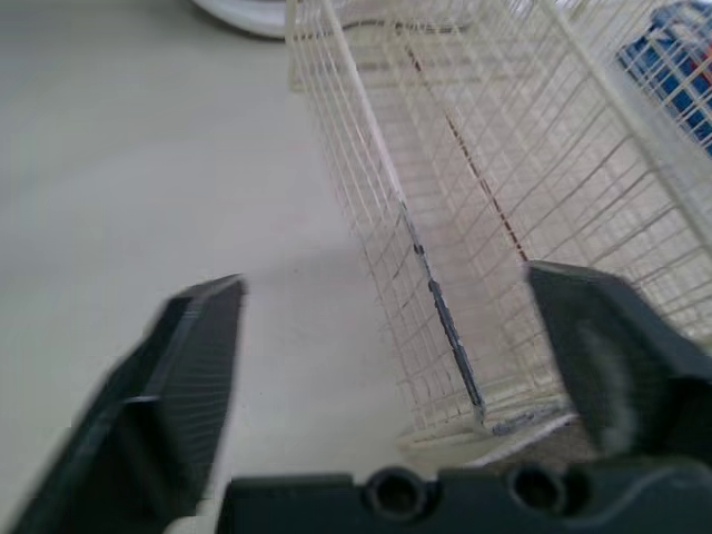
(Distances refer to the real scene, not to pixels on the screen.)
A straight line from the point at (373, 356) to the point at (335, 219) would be 0.086 metres long.
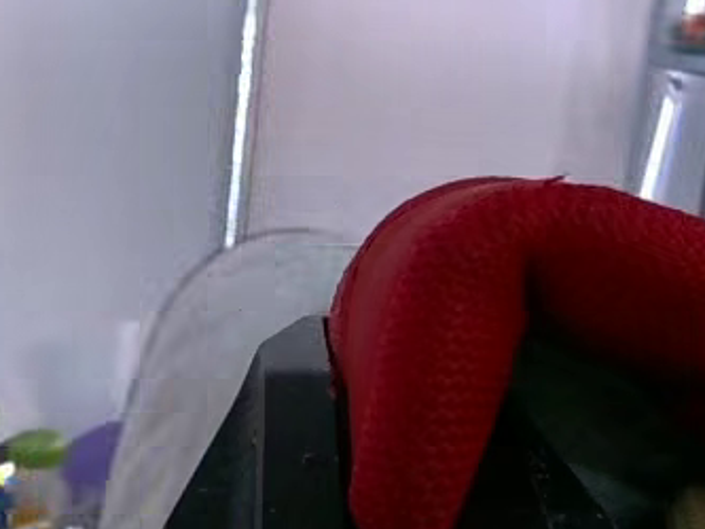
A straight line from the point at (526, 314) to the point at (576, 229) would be 0.008 metres long.
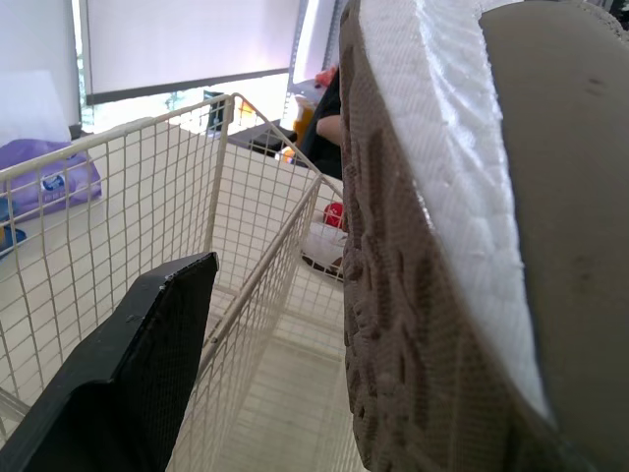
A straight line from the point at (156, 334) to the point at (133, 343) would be 0.006 metres long.
